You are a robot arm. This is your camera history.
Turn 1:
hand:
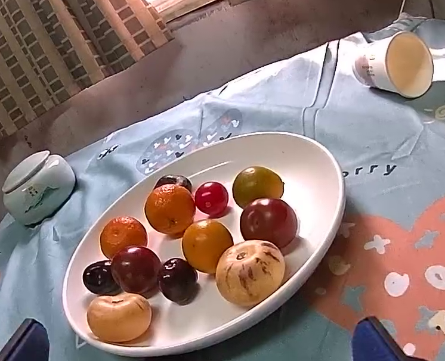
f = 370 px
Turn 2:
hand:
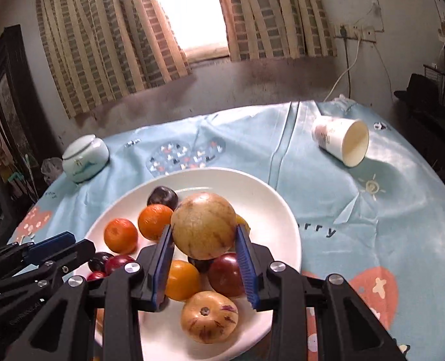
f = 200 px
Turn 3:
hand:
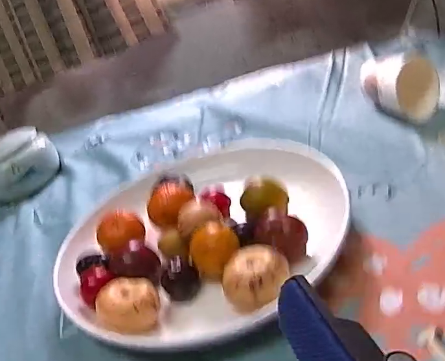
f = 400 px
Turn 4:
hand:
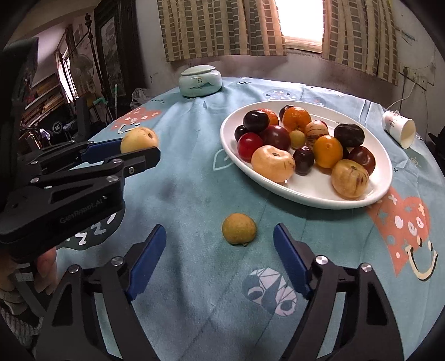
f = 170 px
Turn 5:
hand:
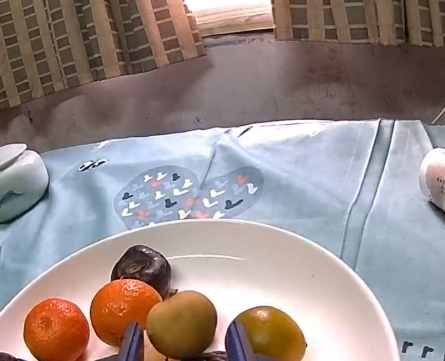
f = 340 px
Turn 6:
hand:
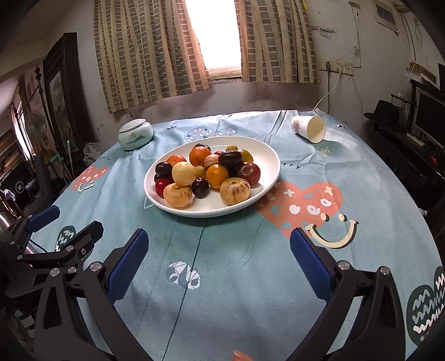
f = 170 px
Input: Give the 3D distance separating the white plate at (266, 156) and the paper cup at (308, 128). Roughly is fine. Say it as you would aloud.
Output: One hundred fifty-one millimetres
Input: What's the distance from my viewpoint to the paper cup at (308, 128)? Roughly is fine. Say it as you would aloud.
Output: Three hundred sixty-five millimetres
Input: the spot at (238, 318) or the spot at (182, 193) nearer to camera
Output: The spot at (238, 318)
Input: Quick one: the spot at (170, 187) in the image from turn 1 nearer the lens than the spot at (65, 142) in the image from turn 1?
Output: Yes
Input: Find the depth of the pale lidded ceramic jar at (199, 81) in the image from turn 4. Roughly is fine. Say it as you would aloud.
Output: Four hundred twenty-four millimetres
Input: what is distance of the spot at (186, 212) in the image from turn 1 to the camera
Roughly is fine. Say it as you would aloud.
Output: Three hundred twenty-two millimetres
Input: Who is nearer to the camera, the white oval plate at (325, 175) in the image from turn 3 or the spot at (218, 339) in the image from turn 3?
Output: The spot at (218, 339) in the image from turn 3
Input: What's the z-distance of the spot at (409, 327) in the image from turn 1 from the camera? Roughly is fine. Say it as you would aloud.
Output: One hundred seventy-one millimetres
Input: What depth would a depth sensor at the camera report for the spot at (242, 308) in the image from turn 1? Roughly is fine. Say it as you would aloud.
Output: Two hundred thirty millimetres
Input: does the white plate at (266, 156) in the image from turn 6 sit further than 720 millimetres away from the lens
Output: No
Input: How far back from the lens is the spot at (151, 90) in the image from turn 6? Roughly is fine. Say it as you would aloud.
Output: Nine hundred forty-five millimetres
